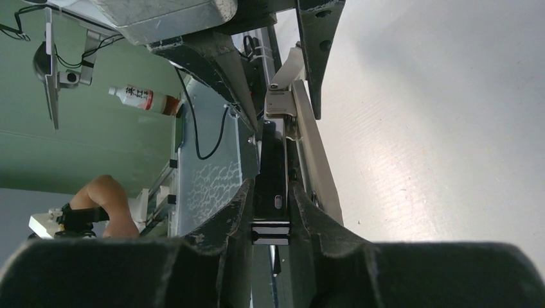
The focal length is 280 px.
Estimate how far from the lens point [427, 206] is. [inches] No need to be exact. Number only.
10
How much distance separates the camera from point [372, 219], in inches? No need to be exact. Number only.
12
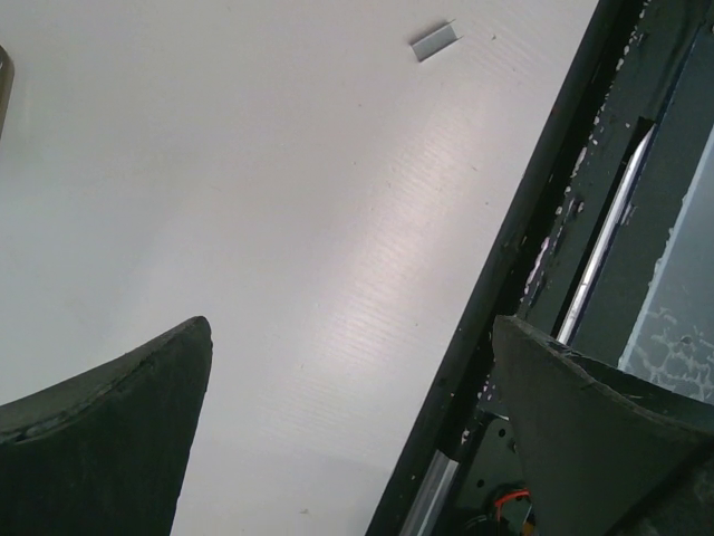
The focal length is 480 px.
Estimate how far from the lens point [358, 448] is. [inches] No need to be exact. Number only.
13
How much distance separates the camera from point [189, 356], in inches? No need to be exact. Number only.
5
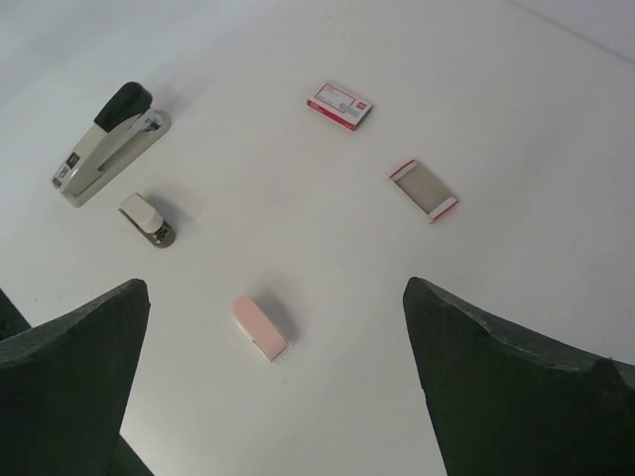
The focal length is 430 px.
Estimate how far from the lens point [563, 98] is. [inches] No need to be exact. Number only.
21
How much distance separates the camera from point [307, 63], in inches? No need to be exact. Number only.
21
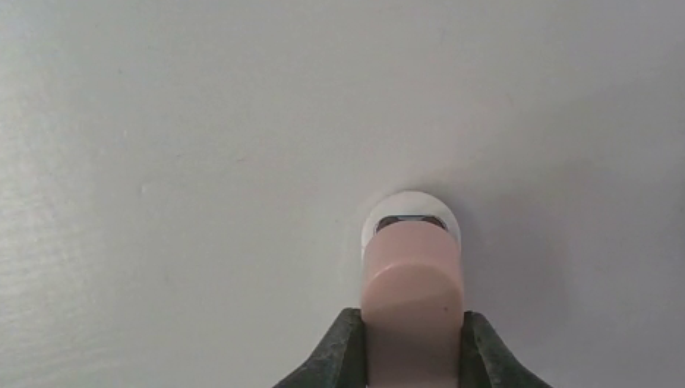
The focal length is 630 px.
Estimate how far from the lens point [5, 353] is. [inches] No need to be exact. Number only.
7
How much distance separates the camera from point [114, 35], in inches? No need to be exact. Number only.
7
